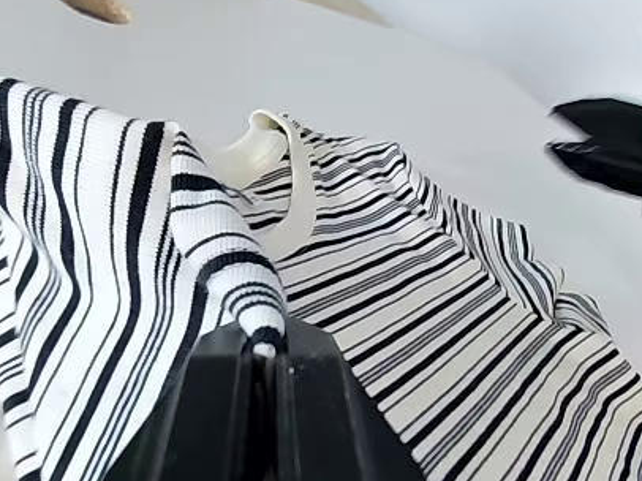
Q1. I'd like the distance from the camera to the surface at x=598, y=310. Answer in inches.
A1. Somewhere near 13.8 inches.

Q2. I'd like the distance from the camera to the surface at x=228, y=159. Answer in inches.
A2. Somewhere near 10.1 inches.

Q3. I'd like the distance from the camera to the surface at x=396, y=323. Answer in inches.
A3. Somewhere near 9.0 inches.

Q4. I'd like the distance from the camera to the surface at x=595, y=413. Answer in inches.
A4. Somewhere near 10.0 inches.

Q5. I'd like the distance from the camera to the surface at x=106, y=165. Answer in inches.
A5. Somewhere near 5.1 inches.

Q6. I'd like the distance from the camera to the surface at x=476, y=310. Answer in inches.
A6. Somewhere near 10.6 inches.

